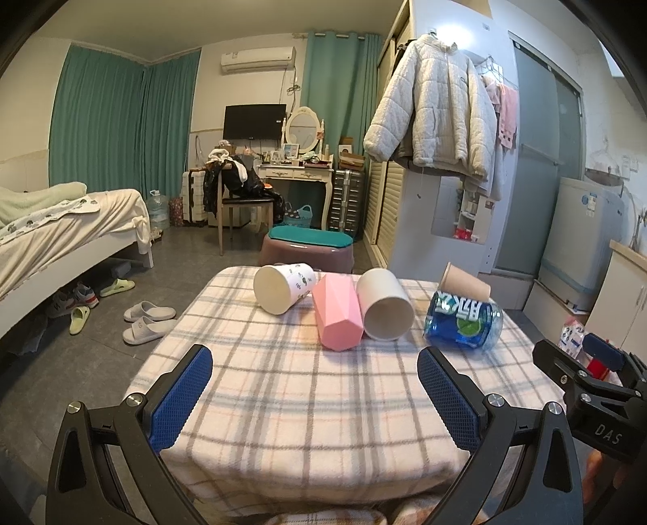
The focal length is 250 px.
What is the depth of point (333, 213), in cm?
237.1
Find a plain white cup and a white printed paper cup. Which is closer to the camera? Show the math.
Plain white cup: pixel (384, 309), depth ~ 30.3 cm
White printed paper cup: pixel (283, 287), depth ~ 33.6 cm
Depths: 30.3 < 33.6
Answer: plain white cup
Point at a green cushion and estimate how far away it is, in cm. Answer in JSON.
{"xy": [310, 237], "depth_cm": 87.8}
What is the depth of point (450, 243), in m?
1.243
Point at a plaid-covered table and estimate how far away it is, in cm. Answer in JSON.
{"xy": [307, 404], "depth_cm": 22.1}
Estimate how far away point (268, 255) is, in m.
0.842
